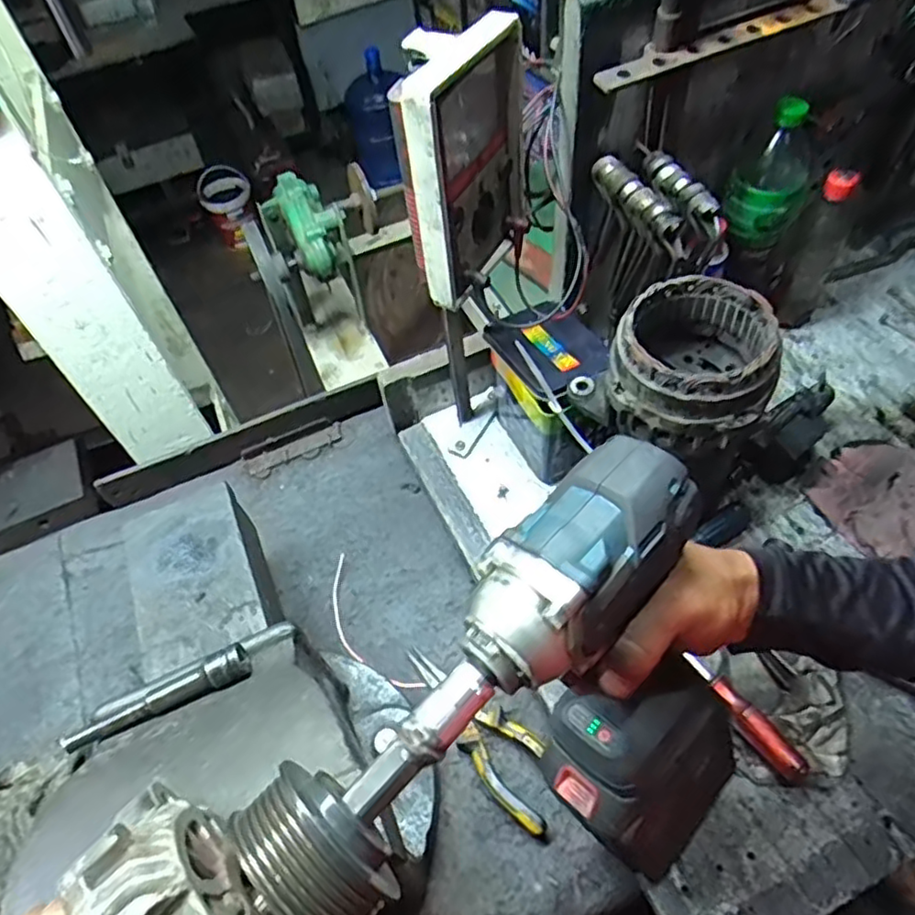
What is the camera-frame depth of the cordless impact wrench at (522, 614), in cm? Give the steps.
Edges: (671, 456), (359, 815)
Physical size parallel to the image plane ~ 25.8 cm
Apparent size = sqrt((671 - 359)**2 + (815 - 456)**2) = 476 px
Focal length ~ 650 px
Depth = focal length * physical size / apparent size = 650 * 25.8 / 476 = 35.2 cm
